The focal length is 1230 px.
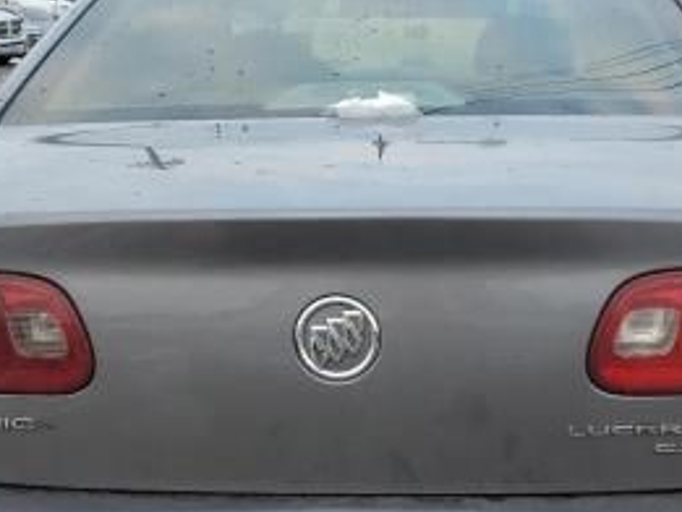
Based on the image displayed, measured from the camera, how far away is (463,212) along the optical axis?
1.77 metres

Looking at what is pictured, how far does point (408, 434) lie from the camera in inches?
69.3

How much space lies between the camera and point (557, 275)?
5.73ft

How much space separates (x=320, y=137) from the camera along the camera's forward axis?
220 cm

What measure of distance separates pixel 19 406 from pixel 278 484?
0.41 meters

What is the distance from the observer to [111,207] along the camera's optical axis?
1.85m

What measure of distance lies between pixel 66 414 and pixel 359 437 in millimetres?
440

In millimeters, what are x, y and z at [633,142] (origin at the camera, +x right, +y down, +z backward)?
(508, -196, -2152)

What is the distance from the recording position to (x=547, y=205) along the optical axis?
1794 mm

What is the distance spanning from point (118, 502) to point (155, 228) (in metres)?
0.41

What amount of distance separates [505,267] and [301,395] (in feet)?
1.13

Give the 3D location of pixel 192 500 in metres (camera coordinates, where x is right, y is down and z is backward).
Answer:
(-0.22, 0.36, -1.81)

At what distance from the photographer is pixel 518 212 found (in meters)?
1.77

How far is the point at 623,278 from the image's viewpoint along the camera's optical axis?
1.75 metres

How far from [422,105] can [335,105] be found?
174mm

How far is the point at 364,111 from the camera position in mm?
2381

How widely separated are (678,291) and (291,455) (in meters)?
0.61

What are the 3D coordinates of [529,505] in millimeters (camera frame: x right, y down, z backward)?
(274, 363, -1760)
